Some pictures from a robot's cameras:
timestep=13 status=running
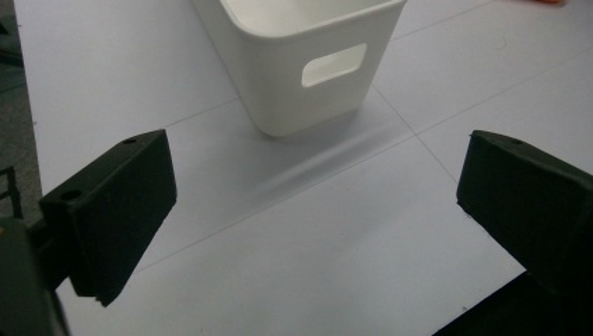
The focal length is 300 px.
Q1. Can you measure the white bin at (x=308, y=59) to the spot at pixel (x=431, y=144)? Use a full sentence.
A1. The distance from the white bin at (x=308, y=59) to the spot at pixel (x=431, y=144) is 12.0cm.

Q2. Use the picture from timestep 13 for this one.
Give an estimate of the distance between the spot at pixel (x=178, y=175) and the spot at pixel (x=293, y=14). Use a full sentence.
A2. Measured point to point, the spot at pixel (x=178, y=175) and the spot at pixel (x=293, y=14) are 18.7cm apart.

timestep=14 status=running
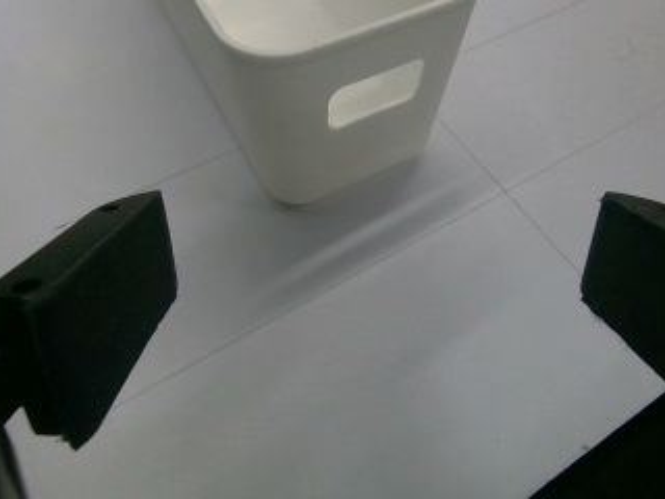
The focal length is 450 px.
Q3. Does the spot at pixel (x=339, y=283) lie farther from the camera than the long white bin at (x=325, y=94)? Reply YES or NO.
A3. YES

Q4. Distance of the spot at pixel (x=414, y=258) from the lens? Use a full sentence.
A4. The range from the camera to the spot at pixel (x=414, y=258) is 20.6cm.

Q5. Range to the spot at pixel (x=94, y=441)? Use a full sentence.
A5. Relative to the camera, the spot at pixel (x=94, y=441) sits at a depth of 17.2cm.

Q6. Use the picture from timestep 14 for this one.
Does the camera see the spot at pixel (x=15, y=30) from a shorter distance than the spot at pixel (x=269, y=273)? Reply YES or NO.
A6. NO

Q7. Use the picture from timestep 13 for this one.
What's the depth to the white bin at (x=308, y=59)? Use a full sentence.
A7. Looking through the camera, the white bin at (x=308, y=59) is about 15.7cm away.

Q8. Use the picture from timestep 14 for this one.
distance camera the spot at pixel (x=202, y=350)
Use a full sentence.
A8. The distance between the lens and the spot at pixel (x=202, y=350) is 18.8cm.

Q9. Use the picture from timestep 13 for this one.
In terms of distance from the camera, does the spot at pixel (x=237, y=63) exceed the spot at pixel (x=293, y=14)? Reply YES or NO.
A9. NO

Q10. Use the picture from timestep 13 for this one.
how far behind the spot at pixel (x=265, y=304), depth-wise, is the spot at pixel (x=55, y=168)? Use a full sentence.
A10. The depth of the spot at pixel (x=55, y=168) exceeds that of the spot at pixel (x=265, y=304) by 3.7cm.

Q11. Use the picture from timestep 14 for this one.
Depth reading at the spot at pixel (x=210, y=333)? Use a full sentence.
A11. The estimated depth of the spot at pixel (x=210, y=333) from the camera is 19.1cm.

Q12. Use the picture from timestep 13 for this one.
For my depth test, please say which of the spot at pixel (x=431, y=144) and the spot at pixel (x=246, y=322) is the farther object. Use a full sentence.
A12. Of the spot at pixel (x=431, y=144) and the spot at pixel (x=246, y=322), the more distant from the viewpoint is the spot at pixel (x=431, y=144).

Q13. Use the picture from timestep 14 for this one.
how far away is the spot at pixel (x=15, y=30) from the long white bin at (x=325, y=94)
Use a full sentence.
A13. The estimated distance from the spot at pixel (x=15, y=30) to the long white bin at (x=325, y=94) is 24.6cm.

